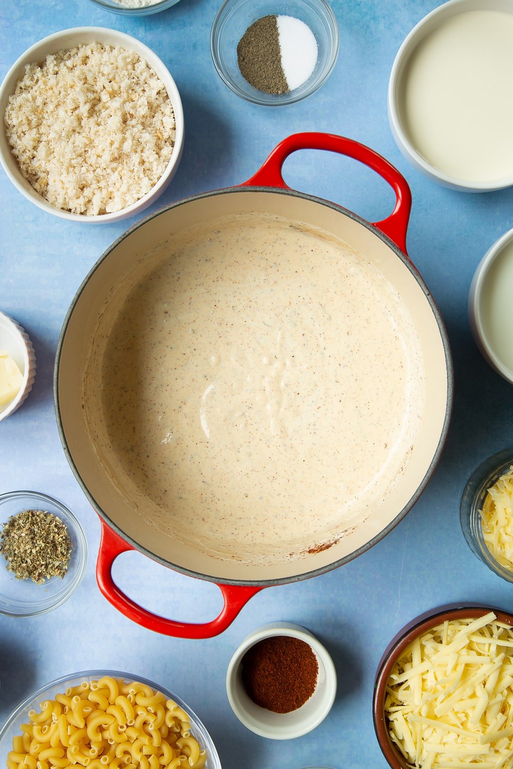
<question>how wide the ground black pepper near (262, 56) is?</question>
<answer>27 mm</answer>
<question>Before I do anything, I need to know how wide the red paprika powder near (280, 673) is.</question>
<answer>47 mm</answer>
<question>Determine whether the ground black pepper near (262, 56) or the pan handle near (352, 151) is closer to the camera.</question>
<answer>the pan handle</answer>
<question>The white salt near (296, 50) length?</question>
<answer>42 mm</answer>
